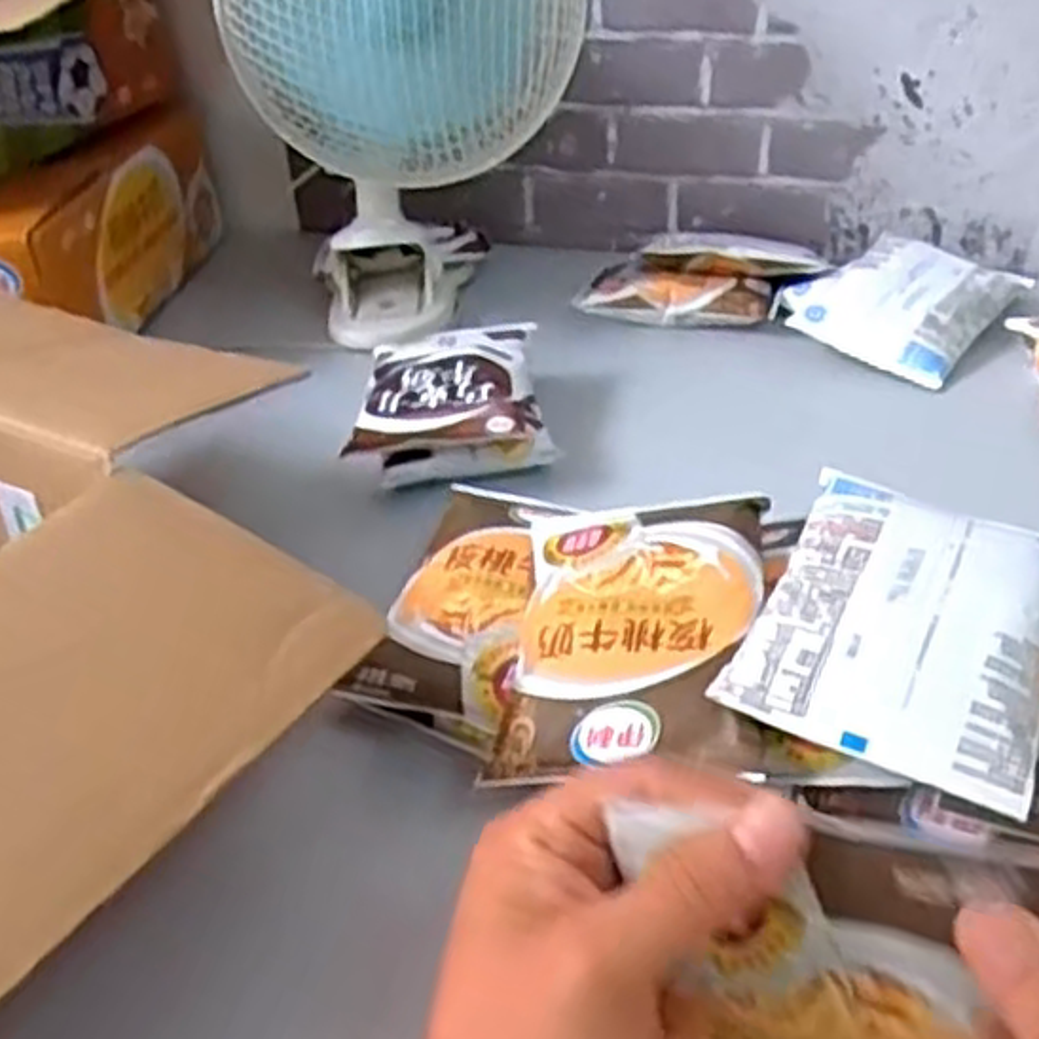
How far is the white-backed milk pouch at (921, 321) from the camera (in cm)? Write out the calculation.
Edges: (777, 306), (1033, 282)
Real size ≈ 16.1 cm
Apparent size = √((1033 - 777)² + (306 - 282)²) = 257 px
Focal length ≈ 1200 px
Depth = focal length × real size / apparent size = 1200 × 16.1 / 257 = 75.2 cm
